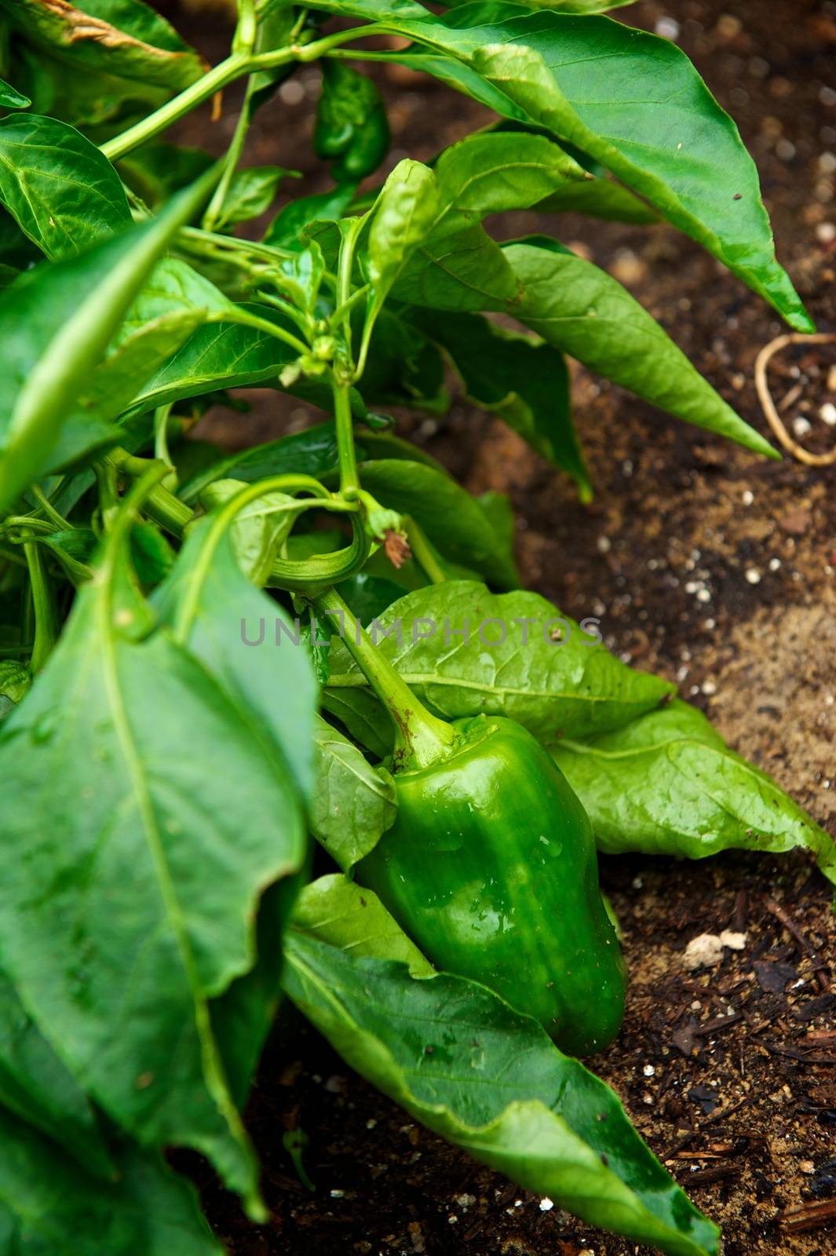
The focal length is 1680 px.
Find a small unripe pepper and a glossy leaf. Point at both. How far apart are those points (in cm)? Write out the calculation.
Small unripe pepper: pixel (494, 863), depth ≈ 37.2 cm
Glossy leaf: pixel (498, 663), depth ≈ 40.4 cm
Difference across the image ≈ 4.4 cm
Depth difference = 40.4 - 37.2 = 3.2 cm
Distance = √(difference across the image² + depth difference²) = √(4.4² + 3.2²) = 5.4 cm
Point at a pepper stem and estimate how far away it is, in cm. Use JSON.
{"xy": [391, 691], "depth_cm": 37.9}
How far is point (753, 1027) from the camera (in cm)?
39.3
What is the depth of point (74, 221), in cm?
37.7
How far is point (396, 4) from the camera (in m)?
0.380
